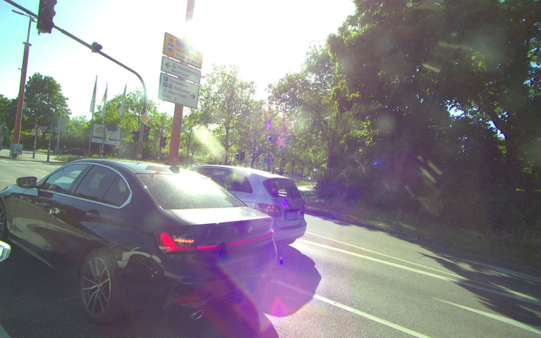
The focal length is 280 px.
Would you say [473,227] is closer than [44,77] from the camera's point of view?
Yes

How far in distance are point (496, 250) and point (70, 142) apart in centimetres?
7213

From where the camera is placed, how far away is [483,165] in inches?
577

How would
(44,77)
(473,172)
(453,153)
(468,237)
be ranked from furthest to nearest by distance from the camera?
(44,77), (453,153), (473,172), (468,237)

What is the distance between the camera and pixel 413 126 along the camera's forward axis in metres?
11.9

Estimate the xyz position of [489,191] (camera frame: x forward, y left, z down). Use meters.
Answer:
(11.73, -9.17, 0.62)

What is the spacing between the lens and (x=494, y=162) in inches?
530

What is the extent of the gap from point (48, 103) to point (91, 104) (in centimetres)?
3183

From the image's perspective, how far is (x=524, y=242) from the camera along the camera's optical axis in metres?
9.82

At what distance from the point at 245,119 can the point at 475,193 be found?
87.1 ft

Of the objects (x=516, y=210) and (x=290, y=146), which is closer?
(x=516, y=210)

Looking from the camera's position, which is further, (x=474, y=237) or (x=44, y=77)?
(x=44, y=77)

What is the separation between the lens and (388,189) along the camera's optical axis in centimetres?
1427

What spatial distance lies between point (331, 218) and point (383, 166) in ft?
20.6

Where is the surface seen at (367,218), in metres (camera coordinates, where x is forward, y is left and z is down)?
(12.27, -4.21, 1.78)

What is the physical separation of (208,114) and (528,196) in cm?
2911

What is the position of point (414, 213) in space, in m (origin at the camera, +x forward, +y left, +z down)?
(12.94, -6.64, 1.65)

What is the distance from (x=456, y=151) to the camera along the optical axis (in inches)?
582

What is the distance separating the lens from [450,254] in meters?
7.99

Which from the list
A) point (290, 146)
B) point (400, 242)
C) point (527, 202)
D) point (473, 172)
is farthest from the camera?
point (290, 146)

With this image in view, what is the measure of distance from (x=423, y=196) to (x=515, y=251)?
4641 millimetres

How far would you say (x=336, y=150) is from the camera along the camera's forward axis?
125 ft

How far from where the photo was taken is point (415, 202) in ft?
42.1
